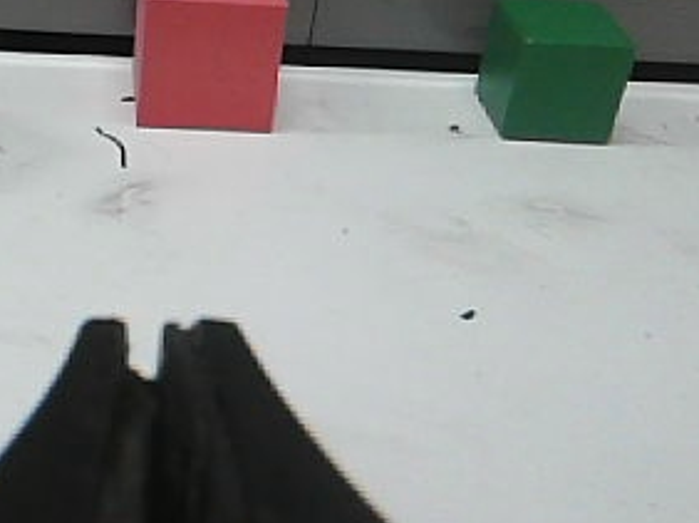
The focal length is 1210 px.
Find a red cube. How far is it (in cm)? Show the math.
Position in the image: (211, 6)
Endpoints: (138, 35), (281, 43)
Size in pixels = sqrt((281 - 138)**2 + (43 - 35)**2) = 143 px
Physical size ~ 6.0 cm
Distance = focal length * physical size / size in pixels = 1210 * 6.0 / 143 = 50.8 cm
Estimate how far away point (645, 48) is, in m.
0.592
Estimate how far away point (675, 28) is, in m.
0.587
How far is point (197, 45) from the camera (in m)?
0.502
